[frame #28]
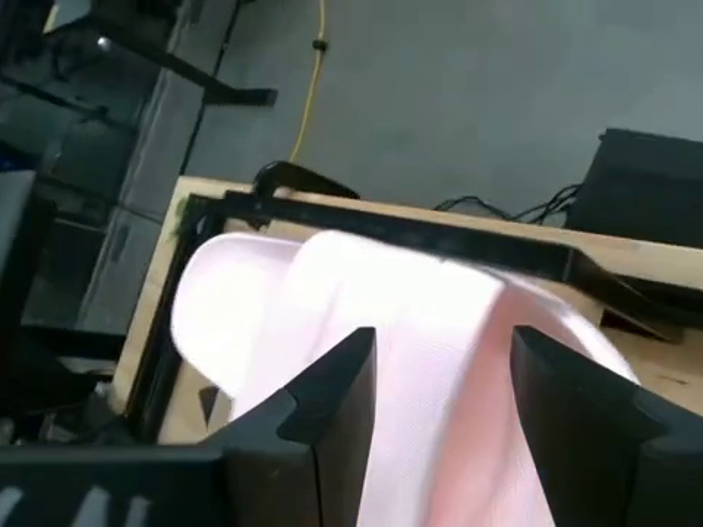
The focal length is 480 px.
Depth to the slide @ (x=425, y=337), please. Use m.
approximately 0.138 m

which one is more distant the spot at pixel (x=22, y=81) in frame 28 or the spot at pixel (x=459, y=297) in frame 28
the spot at pixel (x=22, y=81) in frame 28

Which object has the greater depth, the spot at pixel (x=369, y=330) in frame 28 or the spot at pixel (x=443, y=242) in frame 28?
the spot at pixel (x=443, y=242) in frame 28

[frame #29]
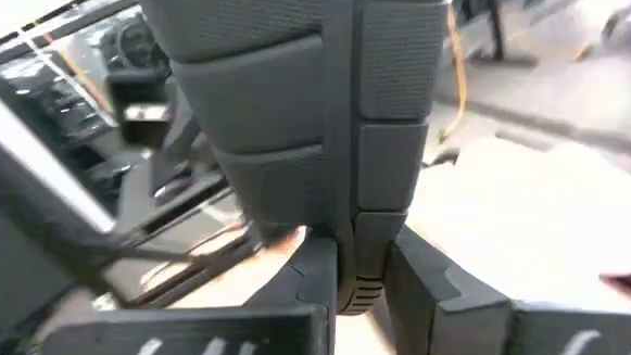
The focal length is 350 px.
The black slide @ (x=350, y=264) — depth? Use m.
approximately 0.100 m

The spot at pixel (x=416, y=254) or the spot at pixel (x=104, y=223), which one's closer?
the spot at pixel (x=416, y=254)

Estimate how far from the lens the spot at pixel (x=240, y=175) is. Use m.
approximately 0.093 m

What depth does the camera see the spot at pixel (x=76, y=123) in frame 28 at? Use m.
approximately 3.553 m

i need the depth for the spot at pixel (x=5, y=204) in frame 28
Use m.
approximately 0.938 m

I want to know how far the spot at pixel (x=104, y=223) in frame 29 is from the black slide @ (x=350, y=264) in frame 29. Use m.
approximately 4.221 m

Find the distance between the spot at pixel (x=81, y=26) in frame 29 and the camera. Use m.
approximately 3.310 m

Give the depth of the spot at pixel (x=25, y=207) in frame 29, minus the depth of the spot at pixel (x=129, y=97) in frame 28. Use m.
-3.085 m

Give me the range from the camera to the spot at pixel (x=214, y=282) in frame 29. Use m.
approximately 0.809 m

